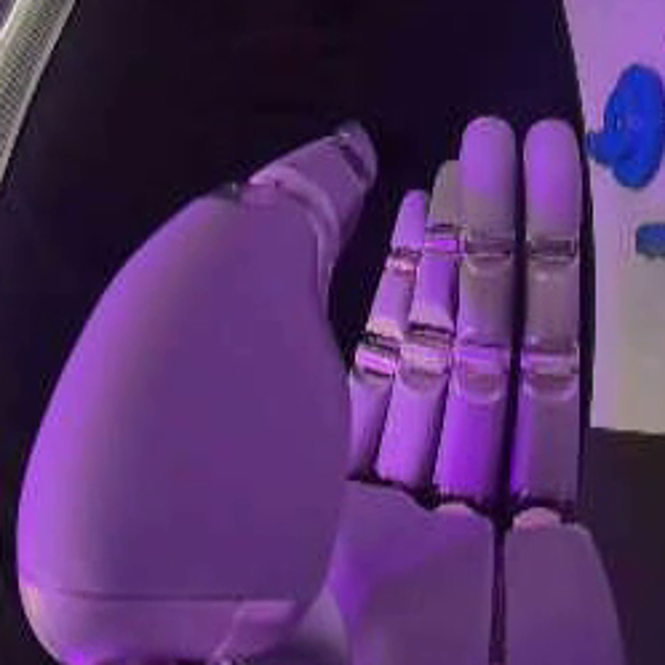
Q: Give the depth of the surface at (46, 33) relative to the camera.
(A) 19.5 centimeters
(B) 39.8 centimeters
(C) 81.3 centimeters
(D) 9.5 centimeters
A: (C)
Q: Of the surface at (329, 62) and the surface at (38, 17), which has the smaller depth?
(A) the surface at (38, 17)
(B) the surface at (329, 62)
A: (B)
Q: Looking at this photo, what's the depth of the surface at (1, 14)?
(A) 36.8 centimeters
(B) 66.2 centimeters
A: (B)
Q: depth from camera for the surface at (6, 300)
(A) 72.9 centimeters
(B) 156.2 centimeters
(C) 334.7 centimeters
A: (A)
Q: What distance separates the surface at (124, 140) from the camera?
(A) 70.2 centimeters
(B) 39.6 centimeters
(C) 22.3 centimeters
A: (A)
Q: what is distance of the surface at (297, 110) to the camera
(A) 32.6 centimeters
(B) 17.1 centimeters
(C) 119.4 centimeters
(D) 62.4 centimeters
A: (D)
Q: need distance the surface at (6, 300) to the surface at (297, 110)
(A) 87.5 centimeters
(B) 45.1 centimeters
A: (A)
